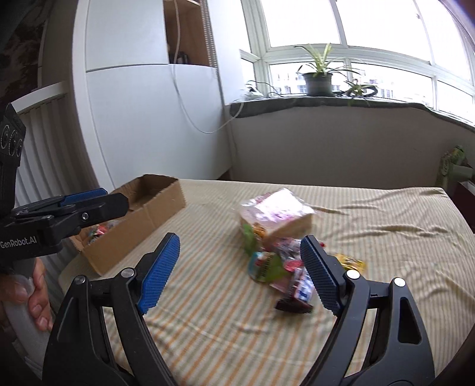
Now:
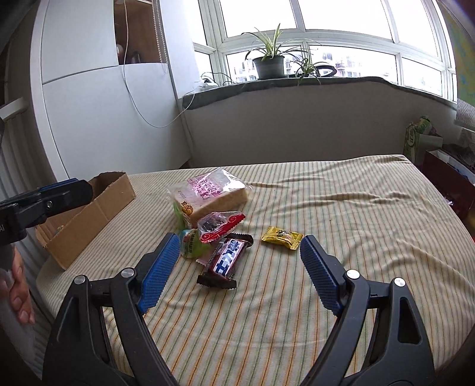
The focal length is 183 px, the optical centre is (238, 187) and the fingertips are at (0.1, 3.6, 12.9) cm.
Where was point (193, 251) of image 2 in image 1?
[267, 275]
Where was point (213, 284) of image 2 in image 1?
[291, 309]
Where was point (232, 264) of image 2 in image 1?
[312, 291]
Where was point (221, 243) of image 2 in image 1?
[300, 270]
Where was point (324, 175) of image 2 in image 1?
[378, 204]
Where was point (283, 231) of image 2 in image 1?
[350, 259]
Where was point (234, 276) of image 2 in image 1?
[311, 302]
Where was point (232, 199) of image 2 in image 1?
[300, 223]
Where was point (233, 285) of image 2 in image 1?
[309, 310]
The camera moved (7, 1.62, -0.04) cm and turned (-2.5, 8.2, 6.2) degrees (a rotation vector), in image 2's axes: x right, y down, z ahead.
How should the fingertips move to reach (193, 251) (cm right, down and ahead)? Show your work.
Match in image 1: (267, 275)
Lens distortion: too large to triangulate
Depth by eye ≈ 20.6 cm
Right of the camera ≈ -5.4 cm
Down from the camera ≈ 7.6 cm
Offset = (right, down, depth) - fingertips = (-5.4, 7.6, 20.6) - (0.1, 3.6, 12.9) = (-5.5, 4.0, 7.7) cm
Between the fingers? no
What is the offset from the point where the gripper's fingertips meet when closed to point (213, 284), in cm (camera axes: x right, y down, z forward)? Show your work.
Match in image 1: (291, 309)
Lens distortion: too large to triangulate
Depth by eye ≈ 16.2 cm
Right of the camera ≈ -2.4 cm
Down from the camera ≈ 9.6 cm
Offset = (right, down, depth) - fingertips = (-2.4, 9.6, 16.2) - (0.1, 3.6, 12.9) = (-2.5, 6.0, 3.3) cm
Between the fingers? no
